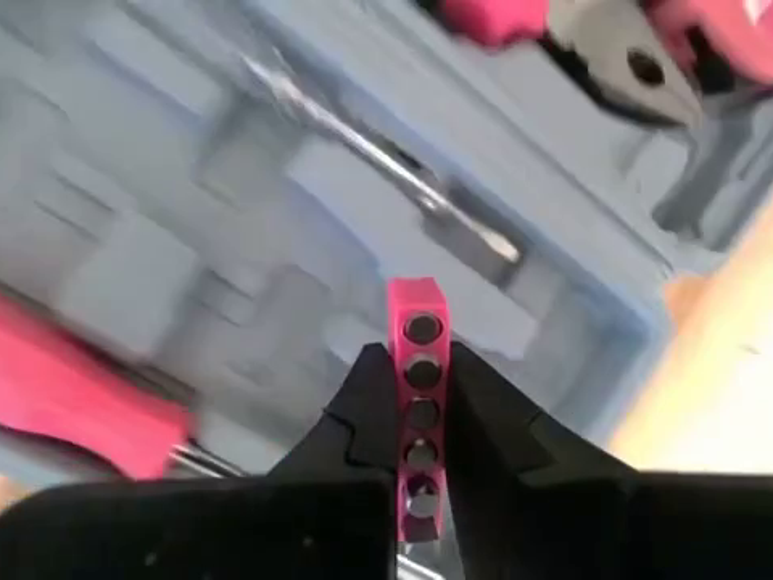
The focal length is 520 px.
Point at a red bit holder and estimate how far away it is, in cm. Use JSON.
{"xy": [421, 324], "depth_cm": 9.1}
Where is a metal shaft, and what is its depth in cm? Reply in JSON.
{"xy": [202, 461], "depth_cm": 14.5}
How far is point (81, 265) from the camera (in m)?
0.132
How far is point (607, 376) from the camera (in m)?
0.178
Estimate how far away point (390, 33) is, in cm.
13.4
